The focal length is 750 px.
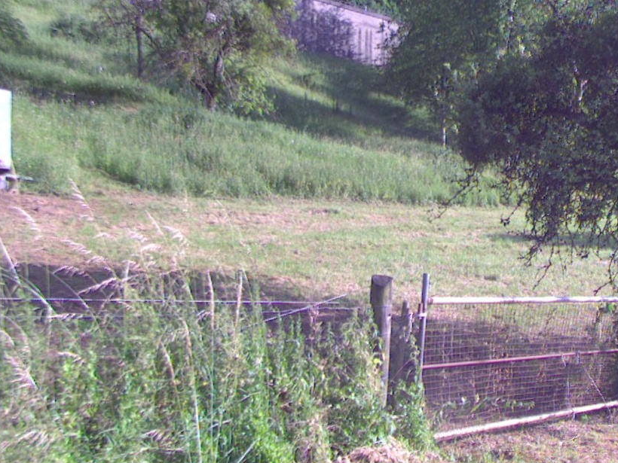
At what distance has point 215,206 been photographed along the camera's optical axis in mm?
23978

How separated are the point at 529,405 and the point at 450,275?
9.95 m

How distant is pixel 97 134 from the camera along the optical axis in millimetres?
27570

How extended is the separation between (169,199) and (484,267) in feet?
35.0

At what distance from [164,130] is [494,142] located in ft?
65.6

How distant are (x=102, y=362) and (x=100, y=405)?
245 mm

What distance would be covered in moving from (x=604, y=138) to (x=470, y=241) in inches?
487

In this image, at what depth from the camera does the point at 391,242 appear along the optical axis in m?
21.1

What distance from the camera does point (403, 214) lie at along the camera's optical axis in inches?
1074

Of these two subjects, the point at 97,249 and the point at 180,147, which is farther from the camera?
the point at 180,147

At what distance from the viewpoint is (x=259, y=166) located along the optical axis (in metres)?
28.9

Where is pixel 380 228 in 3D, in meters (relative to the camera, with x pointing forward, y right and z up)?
(23.19, 2.24, 0.09)

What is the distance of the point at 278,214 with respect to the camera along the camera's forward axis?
23.8 meters

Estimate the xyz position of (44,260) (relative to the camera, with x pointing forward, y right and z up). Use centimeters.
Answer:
(1373, -444, -50)

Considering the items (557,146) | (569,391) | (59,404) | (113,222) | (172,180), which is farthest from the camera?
(172,180)

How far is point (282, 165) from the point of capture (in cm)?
2949

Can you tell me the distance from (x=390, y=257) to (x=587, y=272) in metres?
5.39

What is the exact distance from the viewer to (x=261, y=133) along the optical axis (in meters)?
32.3

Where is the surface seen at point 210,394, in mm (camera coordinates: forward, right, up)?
(4473, -564, -921)

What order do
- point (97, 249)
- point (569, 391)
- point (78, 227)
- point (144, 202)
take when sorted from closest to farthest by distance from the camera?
1. point (569, 391)
2. point (97, 249)
3. point (78, 227)
4. point (144, 202)

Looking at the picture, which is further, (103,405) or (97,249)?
(97,249)

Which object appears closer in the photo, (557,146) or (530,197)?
(530,197)

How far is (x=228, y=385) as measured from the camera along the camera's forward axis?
480 cm
